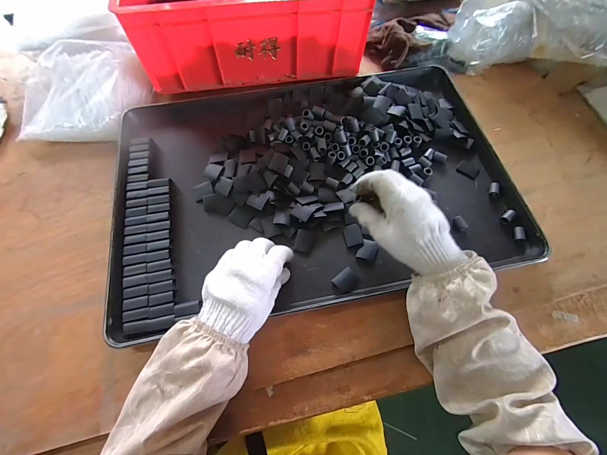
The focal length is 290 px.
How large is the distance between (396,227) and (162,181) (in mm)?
359

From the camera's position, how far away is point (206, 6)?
0.423m

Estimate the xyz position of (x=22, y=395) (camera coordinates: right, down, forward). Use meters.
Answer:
(-0.330, 0.197, 0.338)

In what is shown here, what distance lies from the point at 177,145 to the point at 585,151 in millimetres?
708

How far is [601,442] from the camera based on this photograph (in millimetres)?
991

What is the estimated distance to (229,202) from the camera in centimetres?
43.8

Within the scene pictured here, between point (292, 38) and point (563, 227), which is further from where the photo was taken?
point (292, 38)

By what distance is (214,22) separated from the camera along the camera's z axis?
1.459 feet

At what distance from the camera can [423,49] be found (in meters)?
0.559

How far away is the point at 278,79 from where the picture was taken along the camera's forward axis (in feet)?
1.791

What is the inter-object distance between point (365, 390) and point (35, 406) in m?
0.389

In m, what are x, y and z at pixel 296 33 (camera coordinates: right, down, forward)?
(-0.012, -0.323, 0.479)

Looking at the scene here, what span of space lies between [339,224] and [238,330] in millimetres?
207

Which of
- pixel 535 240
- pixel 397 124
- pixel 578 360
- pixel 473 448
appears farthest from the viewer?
pixel 578 360

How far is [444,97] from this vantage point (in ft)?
1.790

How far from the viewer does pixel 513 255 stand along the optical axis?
42.1 centimetres

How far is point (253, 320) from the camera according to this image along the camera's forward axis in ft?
1.036

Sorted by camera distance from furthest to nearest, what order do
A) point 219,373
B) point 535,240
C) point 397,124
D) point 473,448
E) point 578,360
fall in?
1. point 578,360
2. point 397,124
3. point 535,240
4. point 473,448
5. point 219,373

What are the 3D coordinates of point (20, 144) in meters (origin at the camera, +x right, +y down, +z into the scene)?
(-0.486, -0.143, 0.494)

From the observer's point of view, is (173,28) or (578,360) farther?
(578,360)

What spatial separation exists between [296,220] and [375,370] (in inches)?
8.89

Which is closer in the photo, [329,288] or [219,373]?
[219,373]

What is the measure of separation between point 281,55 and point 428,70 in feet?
0.927
